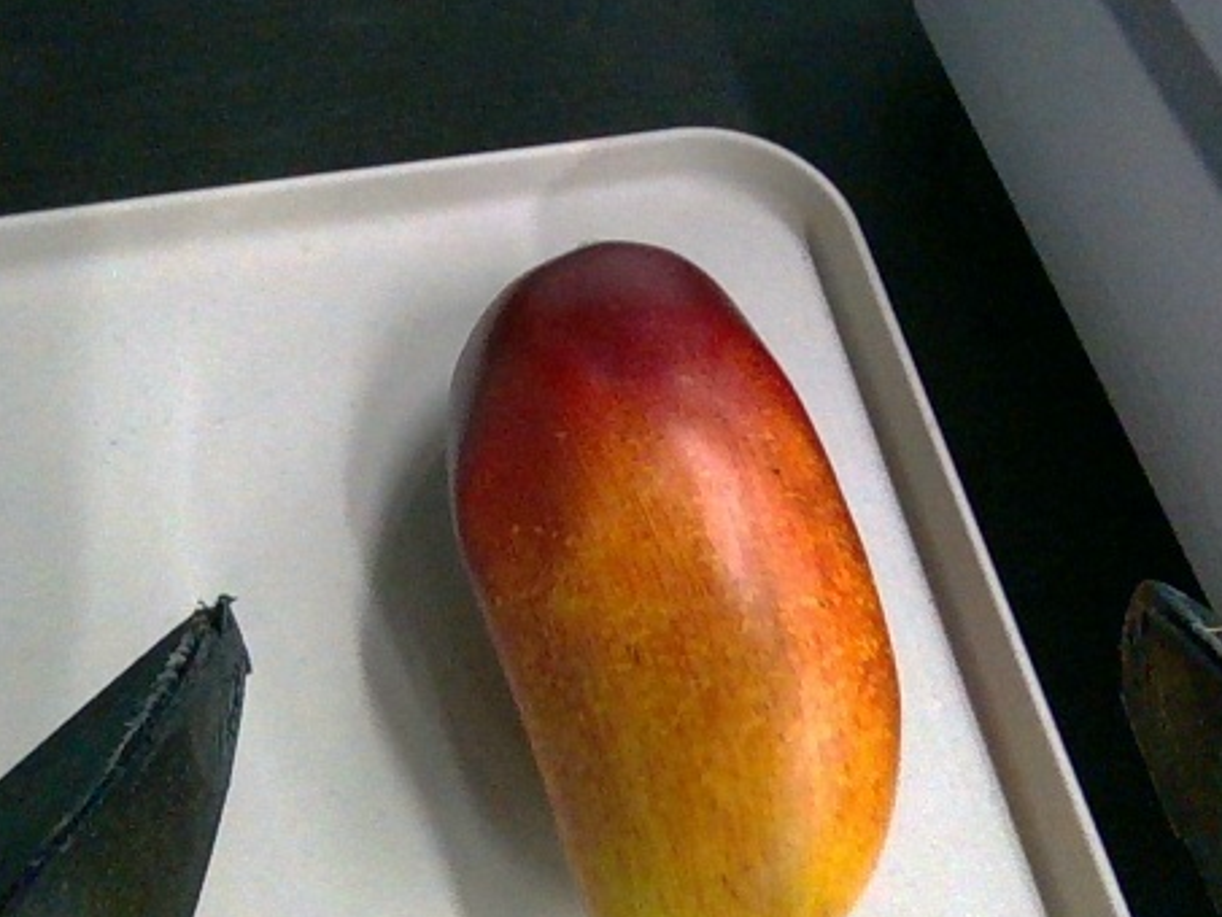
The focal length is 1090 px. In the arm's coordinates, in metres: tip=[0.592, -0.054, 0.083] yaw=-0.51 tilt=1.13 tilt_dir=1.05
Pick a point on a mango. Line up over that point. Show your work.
Mango: at (659, 546)
Where the gripper would land: (650, 765)
Error right in the image ≈ 0.002 m
Error up in the image ≈ 0.027 m
Image right, in the arm's axes = (cos(yaw), sin(yaw)) = (cos(-0.51), sin(-0.51)) = (0.873, -0.488)
Image up, in the arm's axes = (-sin(yaw), cos(yaw)) = (0.488, 0.873)
Move = error right × image right + error up × image up = 0.002 × (0.873, -0.488) + 0.027 × (0.488, 0.873) = (0.015, 0.023) m
Goal = tip + move = (0.592, -0.054) + (0.015, 0.023) = (0.607, -0.031) m
Length of the move = √(0.015² + 0.023²) = 0.027 m
Lined up before the move (within 0.02 m)? 0.027 ≥ 0.02, so no
